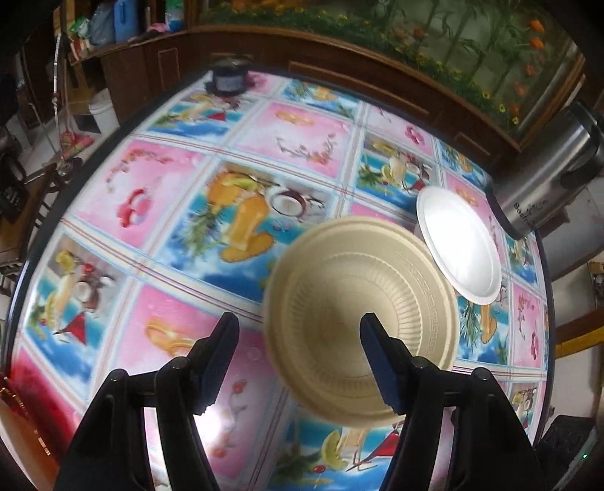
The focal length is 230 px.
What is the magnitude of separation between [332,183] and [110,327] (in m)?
0.253

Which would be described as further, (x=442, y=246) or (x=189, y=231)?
(x=442, y=246)

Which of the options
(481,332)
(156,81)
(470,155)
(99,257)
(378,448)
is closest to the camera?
(378,448)

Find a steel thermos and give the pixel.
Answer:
(547, 166)

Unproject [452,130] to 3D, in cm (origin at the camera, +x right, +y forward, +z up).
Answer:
(73.2, 81.4, 60.0)

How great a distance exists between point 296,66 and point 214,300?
1065 mm

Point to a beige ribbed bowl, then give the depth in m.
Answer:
(333, 315), 0.176 m

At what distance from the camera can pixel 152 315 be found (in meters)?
0.152

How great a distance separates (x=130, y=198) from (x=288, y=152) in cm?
18.1

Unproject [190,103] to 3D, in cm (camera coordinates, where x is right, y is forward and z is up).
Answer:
(-16.4, 26.8, 23.0)

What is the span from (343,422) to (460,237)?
231 mm

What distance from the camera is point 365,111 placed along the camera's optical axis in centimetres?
32.5

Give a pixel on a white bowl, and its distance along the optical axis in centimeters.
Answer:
(461, 246), 22.4 centimeters

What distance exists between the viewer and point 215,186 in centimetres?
21.1

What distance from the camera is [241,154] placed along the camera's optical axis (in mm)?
234

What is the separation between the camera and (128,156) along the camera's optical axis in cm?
21.0

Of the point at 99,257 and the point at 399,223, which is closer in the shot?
the point at 99,257

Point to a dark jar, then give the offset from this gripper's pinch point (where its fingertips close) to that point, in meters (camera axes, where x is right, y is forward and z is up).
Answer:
(228, 78), offset (-0.103, 0.126, 0.294)

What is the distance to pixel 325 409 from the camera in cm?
10.7

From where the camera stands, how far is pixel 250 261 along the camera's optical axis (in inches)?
7.31

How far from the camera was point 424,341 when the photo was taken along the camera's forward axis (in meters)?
0.159
